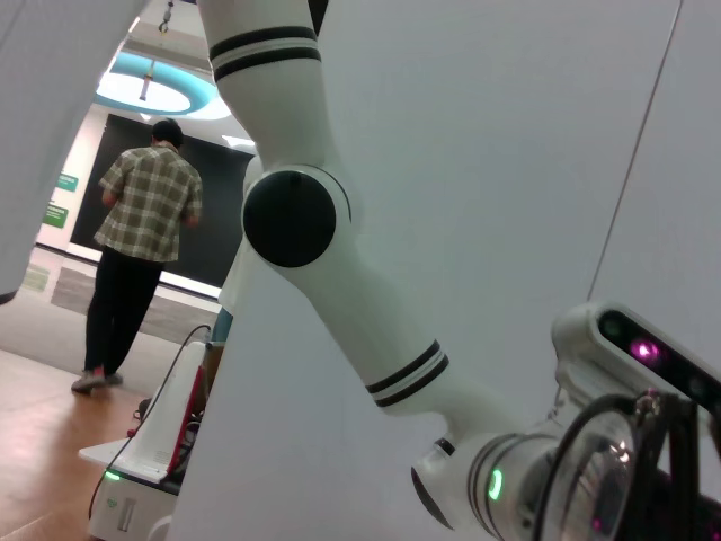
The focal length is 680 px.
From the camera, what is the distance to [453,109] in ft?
2.368

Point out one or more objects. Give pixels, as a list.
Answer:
- green ring light [496,486]
- person [141,241]

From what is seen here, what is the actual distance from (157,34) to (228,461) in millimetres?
3443

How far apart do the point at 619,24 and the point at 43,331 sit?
3359 millimetres

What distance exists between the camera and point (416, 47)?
2.391 ft

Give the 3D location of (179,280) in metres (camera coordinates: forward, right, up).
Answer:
(3.875, -1.068, -0.039)

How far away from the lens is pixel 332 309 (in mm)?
426

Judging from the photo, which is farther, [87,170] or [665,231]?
[87,170]

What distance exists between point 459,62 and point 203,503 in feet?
1.746

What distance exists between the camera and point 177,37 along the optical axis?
366.1 cm

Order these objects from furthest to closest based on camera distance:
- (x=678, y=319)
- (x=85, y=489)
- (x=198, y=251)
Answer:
1. (x=198, y=251)
2. (x=85, y=489)
3. (x=678, y=319)

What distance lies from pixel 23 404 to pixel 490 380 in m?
2.275

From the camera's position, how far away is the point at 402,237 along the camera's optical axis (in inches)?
28.29

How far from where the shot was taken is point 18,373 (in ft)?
9.262

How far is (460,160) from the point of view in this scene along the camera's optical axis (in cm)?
71.8

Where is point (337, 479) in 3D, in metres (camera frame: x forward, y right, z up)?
(0.707, -0.032, -0.213)

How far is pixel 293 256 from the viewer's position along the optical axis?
1.332ft

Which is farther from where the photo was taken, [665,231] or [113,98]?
[113,98]
